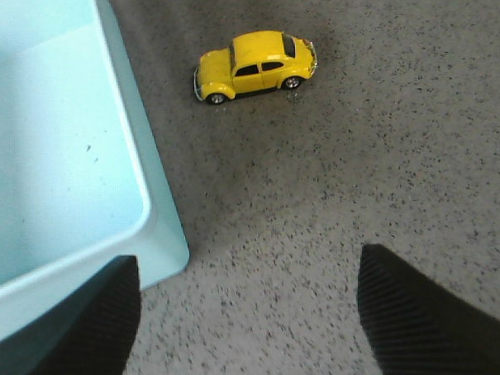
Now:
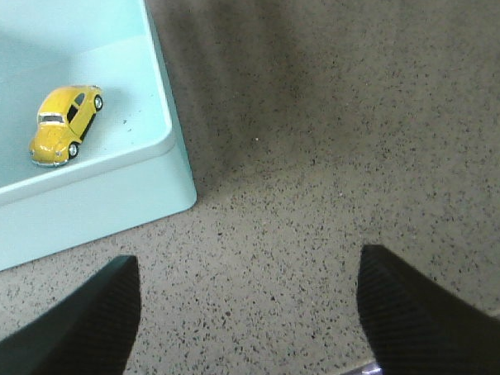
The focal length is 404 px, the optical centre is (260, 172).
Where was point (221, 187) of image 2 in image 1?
[216, 234]
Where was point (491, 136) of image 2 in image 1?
out of view
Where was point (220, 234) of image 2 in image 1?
[223, 303]
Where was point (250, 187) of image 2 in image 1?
[253, 234]
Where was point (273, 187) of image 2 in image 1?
[280, 232]
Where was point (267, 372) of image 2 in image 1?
out of view
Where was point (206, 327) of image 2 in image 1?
out of view
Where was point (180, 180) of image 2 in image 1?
[169, 256]
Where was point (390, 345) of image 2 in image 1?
on the gripper
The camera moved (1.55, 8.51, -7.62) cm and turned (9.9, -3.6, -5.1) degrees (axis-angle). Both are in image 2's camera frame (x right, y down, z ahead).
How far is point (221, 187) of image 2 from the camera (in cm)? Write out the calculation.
Match in image 1: (216, 234)
Lens distortion: small
With the camera's turn undone = (216, 234) rotated by (-9.9, 3.6, 5.1) degrees = (232, 304)
Shift in y = 304 − 187 = 117 px
Pixels from centre = 304 − 172 = 132 px
Depth = (focal length × move down − pixels from centre × move ahead) / shift = (404 × 8.51 − 132 × (-7.62)) / 117 = (3438.04 − (-1005.84)) / 117 = 4443.88 / 117 = 38.0 cm
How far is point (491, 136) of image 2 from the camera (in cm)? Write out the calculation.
Match in image 1: out of view, so can't triangulate
Depth ≈ 36.1 cm
